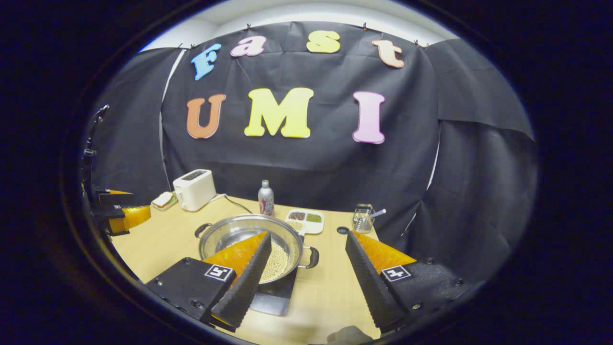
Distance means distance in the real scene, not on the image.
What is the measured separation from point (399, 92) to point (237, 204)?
1.11 meters

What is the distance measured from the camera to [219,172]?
33.71 inches

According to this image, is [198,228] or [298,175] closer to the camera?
[198,228]

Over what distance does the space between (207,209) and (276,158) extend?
48.4 cm

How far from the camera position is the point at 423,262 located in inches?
2.54

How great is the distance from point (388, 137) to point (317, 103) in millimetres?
413

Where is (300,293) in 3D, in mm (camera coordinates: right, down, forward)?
(-20, 347, 295)

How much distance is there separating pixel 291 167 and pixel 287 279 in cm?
61.5

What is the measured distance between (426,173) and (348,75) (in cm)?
75.5

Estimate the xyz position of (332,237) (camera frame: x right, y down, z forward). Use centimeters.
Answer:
(9.2, 26.1, 54.1)

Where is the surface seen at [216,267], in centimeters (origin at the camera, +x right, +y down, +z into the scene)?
(-5.9, 6.6, 6.9)

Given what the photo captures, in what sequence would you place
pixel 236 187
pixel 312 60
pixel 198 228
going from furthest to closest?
pixel 236 187, pixel 312 60, pixel 198 228

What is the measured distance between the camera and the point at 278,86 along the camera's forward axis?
70.5 cm

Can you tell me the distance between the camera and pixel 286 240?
1.313 ft

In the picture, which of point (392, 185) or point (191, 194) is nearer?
point (191, 194)

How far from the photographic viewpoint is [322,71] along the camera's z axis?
0.66 metres

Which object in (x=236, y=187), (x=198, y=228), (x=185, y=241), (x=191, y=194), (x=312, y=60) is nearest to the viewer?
(x=185, y=241)

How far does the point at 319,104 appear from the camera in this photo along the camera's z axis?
28.17 inches

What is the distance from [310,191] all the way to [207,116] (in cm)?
82.2

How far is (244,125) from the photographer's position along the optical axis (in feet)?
2.52

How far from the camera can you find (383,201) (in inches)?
31.15

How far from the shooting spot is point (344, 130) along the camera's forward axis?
0.73 m

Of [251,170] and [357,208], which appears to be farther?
[251,170]
